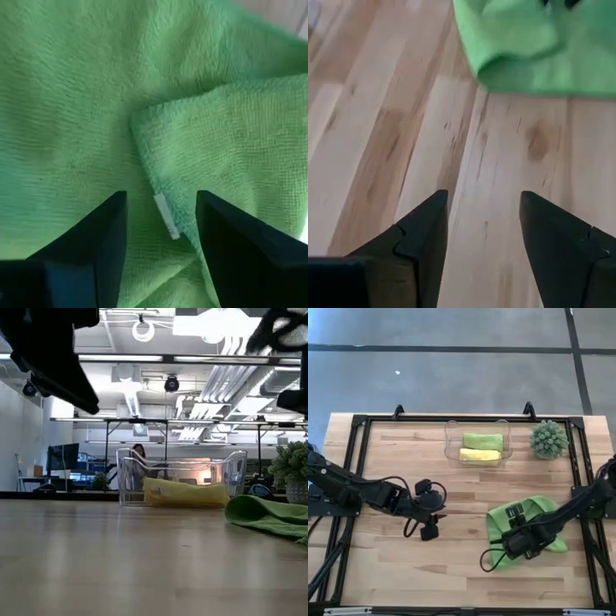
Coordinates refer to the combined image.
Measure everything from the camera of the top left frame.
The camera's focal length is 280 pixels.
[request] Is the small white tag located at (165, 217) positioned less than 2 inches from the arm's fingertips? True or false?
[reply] True.
